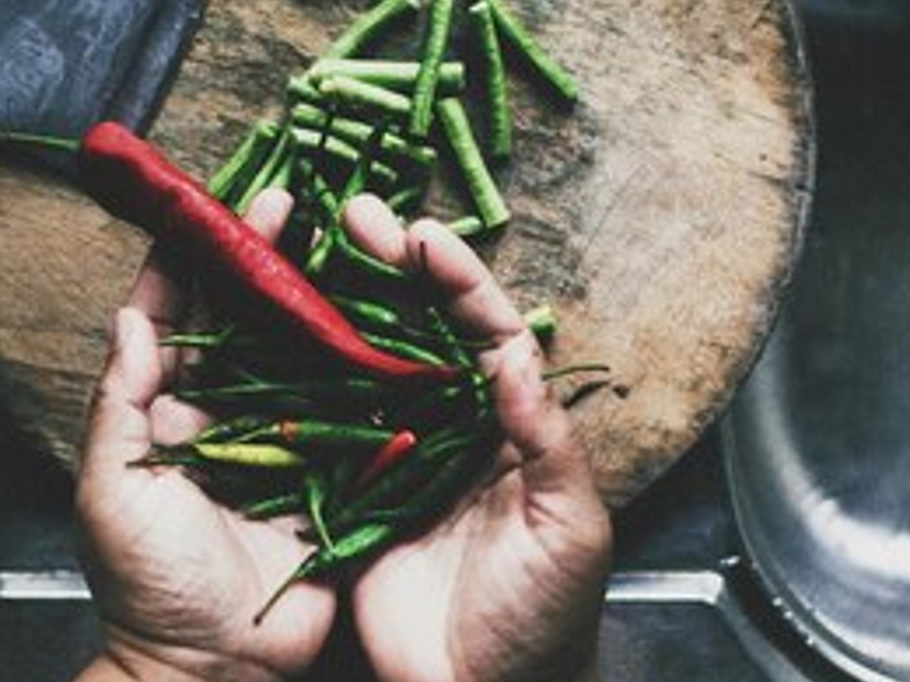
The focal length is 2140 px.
**Question:** Planning a pinch grasp on the red chili pepper located at x=225, y=246: how wide is it? [millimeters]
**Answer:** Around 21 mm

